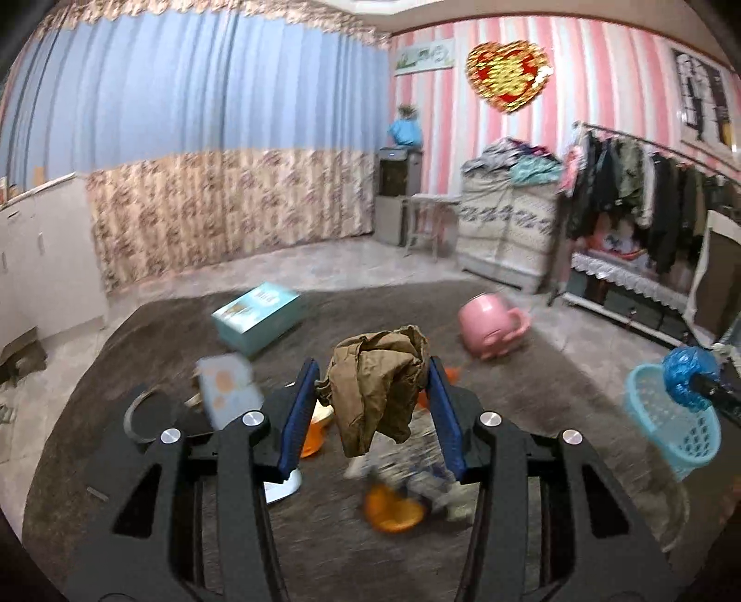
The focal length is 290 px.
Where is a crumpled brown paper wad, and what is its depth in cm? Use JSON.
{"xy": [378, 380], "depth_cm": 10.2}
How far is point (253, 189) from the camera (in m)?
2.250
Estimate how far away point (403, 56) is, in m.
2.445
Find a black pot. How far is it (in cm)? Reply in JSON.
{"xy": [148, 412], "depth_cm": 16.5}
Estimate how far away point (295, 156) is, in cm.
237.4
